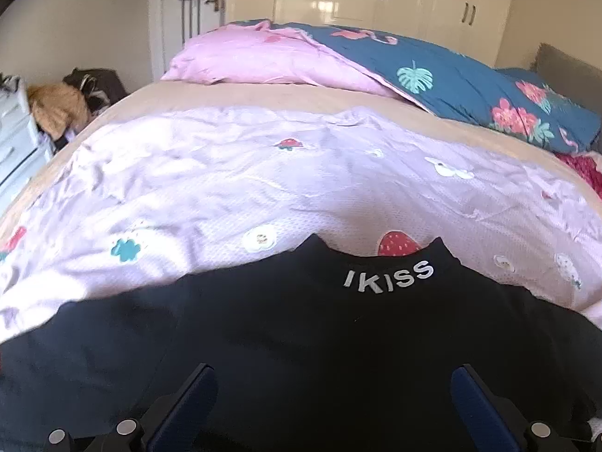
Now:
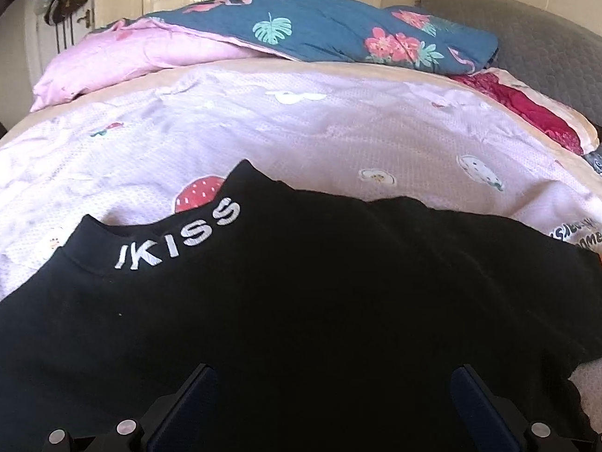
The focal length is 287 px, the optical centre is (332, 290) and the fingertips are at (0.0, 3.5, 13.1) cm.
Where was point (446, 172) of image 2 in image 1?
[546, 268]
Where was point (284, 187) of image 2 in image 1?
[459, 263]
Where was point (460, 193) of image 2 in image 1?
[553, 287]
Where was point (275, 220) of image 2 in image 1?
[453, 286]
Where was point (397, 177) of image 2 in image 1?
[516, 267]
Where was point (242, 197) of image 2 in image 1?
[435, 264]
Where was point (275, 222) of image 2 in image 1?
[453, 287]
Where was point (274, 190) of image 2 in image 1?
[454, 265]
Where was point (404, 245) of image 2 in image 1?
[519, 320]
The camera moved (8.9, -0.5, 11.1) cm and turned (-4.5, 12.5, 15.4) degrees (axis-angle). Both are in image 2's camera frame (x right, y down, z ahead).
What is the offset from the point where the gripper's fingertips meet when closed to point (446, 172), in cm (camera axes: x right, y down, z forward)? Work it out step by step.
Same point in image 1: (546, 268)
Lens distortion: too large to triangulate
Depth by eye ≈ 27.1 cm
Right of the camera ≈ 12.1 cm
Down from the camera ≈ -12.5 cm
Offset = (right, down, depth) - fingertips = (12.1, -12.5, 27.1) - (0.0, 3.5, 13.1) = (12.1, -16.0, 14.0) cm
Between the fingers? no
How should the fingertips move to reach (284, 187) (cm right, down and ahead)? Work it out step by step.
Same point in image 1: (459, 263)
Lens distortion: too large to triangulate
Depth by eye ≈ 19.0 cm
Right of the camera ≈ -3.4 cm
Down from the camera ≈ -7.2 cm
Offset = (right, down, depth) - fingertips = (-3.4, -7.2, 19.0) - (0.0, 3.5, 13.1) = (-3.4, -10.7, 5.9) cm
Between the fingers? no
